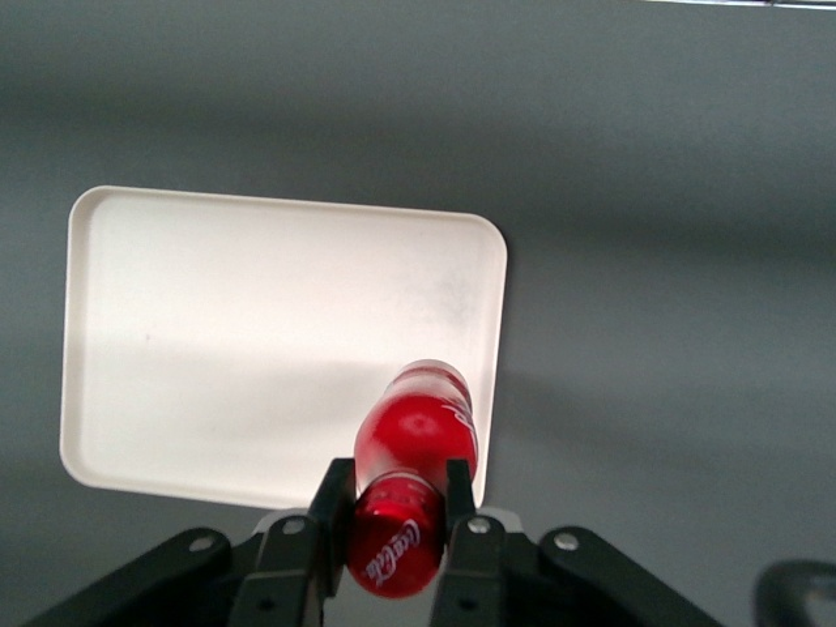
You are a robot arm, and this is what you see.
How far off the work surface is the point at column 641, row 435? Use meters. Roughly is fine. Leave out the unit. 0.00
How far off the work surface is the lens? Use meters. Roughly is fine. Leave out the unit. 0.43
